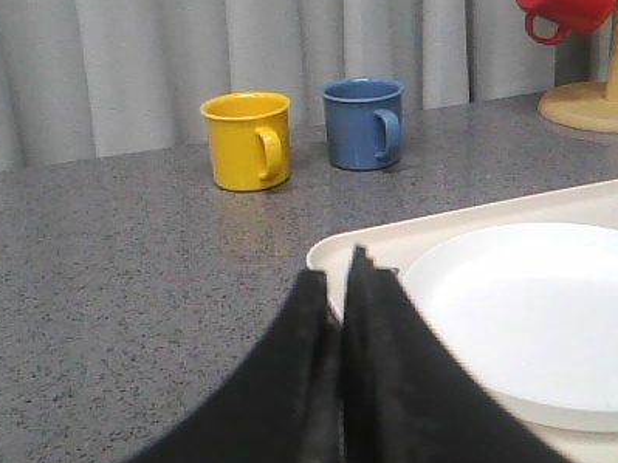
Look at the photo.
nearer to lens (the spot at (x=194, y=110) / the spot at (x=353, y=113)): The spot at (x=353, y=113)
depth separation the spot at (x=476, y=264) to the spot at (x=360, y=68): 30 cm
the spot at (x=415, y=85) camera distance: 84 cm
distance the spot at (x=194, y=110) to the spot at (x=415, y=85): 25 cm
d(the spot at (x=353, y=113), the spot at (x=360, y=68)): 16 cm
depth reading for the spot at (x=188, y=185): 67 cm
distance camera to the spot at (x=423, y=169): 67 cm
